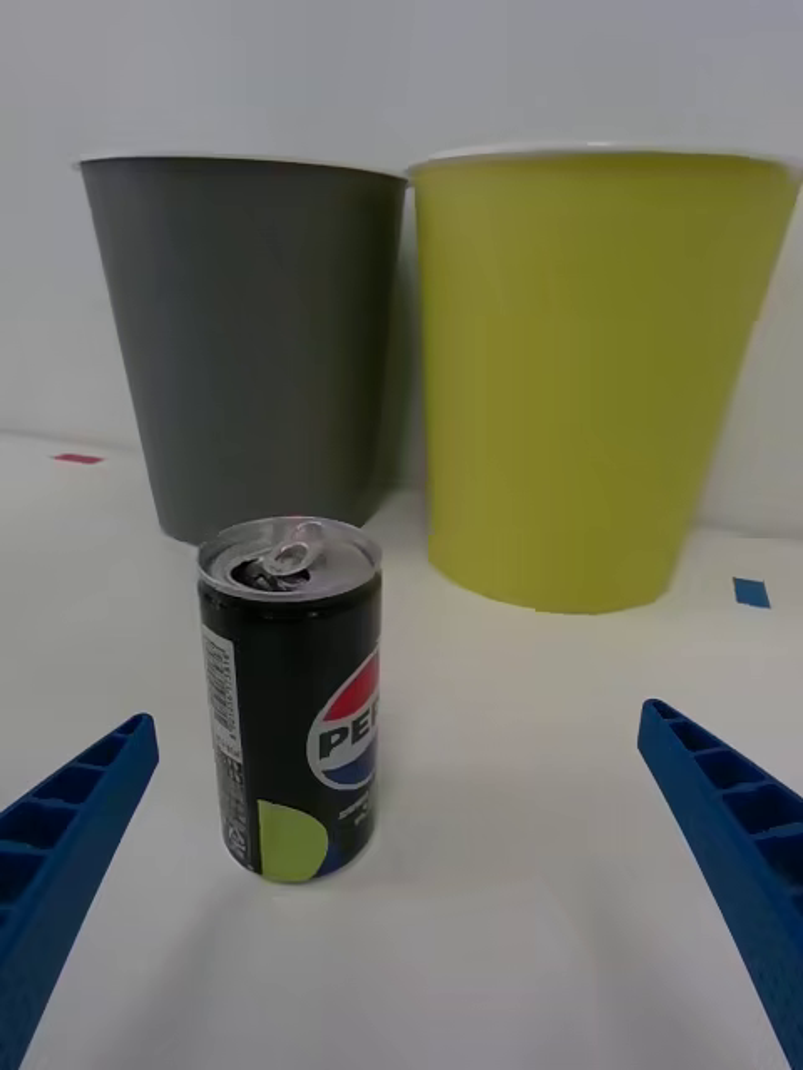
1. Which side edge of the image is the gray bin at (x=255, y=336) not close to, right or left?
Right.
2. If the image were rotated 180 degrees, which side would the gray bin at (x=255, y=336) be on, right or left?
Right.
